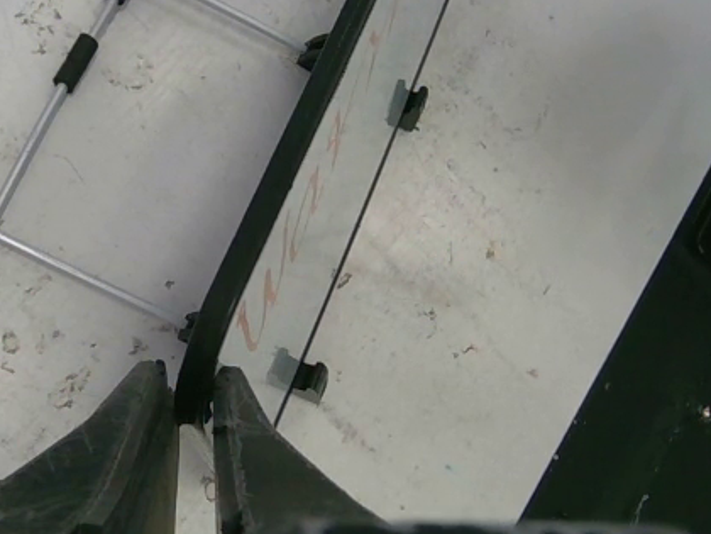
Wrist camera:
Tell me the distance from the camera to the spot at [498, 314]. I need it in cm. Roughly is fine. Answer in a sentence.
Answer:
The spot at [498, 314] sits about 42 cm away.
How far from the spot at [369, 238] is the spot at [672, 278]? I need it in cm. Roughly is fine. Answer in a sentence.
Answer:
It's about 22 cm.
Depth-wise, the spot at [369, 238] or the spot at [654, 270]: which comes first? Tell me briefly.
Answer:
Should be the spot at [369, 238].
Camera distance of the spot at [119, 168]? I need it in cm. Roughly is fine. Answer in a sentence.
Answer:
I'd estimate 33 cm.
Compute the depth of the spot at [672, 278] in camera coordinates. I need it in cm. Roughly is fine. Tell me briefly.
Answer:
About 50 cm.
Compute the depth of the spot at [153, 382] in camera coordinates. I need it in cm. Roughly is fine. Tell me briefly.
Answer:
Estimated at 12 cm.
What depth does the camera see the spot at [672, 216] at? I need it in cm. Roughly is fine. Answer in a sentence.
Answer:
The spot at [672, 216] sits about 51 cm away.
How far apart, point to point, are the spot at [153, 382] and the spot at [498, 314]? I need it in cm. Roughly is fine. Tell me briefly.
Answer:
Straight line: 32 cm.
